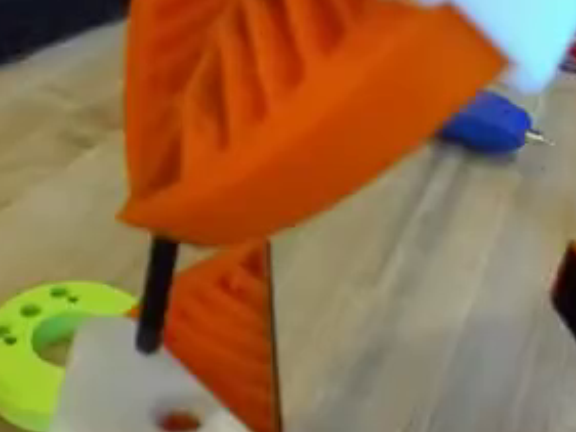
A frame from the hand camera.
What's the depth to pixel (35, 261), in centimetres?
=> 42.5cm
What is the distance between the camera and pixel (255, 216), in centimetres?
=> 10.7cm
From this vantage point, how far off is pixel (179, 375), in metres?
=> 0.118m
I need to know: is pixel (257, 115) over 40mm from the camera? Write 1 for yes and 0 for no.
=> 1
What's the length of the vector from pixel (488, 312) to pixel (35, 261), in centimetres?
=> 26.9cm
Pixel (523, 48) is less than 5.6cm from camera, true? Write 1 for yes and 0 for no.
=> 0
